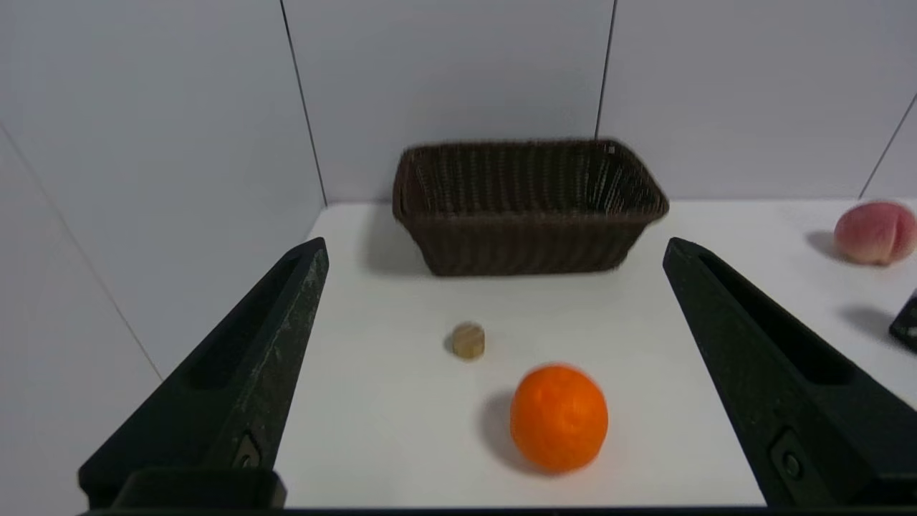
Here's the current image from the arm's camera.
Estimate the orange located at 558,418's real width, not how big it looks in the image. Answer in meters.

0.070 meters

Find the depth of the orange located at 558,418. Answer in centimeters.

32.1 centimeters

